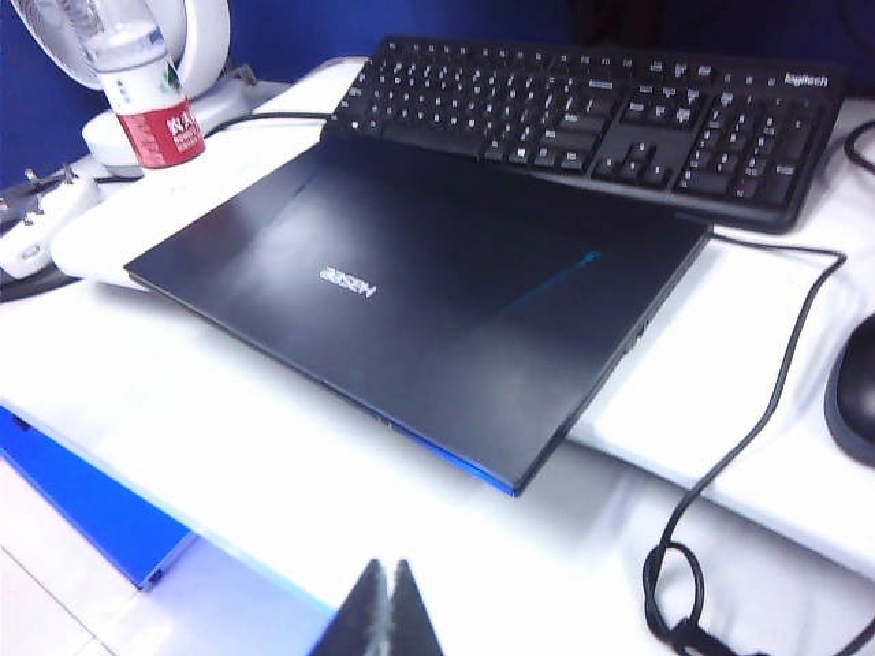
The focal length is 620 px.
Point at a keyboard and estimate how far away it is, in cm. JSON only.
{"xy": [708, 135], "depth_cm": 46.7}
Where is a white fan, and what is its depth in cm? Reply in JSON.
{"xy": [196, 26], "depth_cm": 69.4}
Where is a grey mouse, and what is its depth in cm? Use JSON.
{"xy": [849, 403], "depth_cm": 29.2}
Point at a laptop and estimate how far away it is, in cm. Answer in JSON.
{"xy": [462, 297], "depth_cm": 38.8}
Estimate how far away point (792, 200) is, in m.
0.421
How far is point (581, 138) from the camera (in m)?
0.507
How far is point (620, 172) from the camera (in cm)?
47.9
